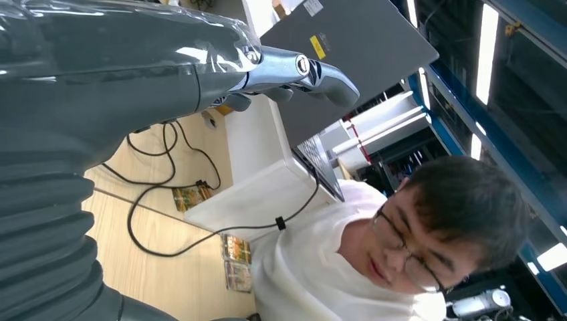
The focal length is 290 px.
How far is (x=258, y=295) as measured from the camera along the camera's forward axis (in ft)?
2.088

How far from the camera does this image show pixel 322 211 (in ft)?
2.045
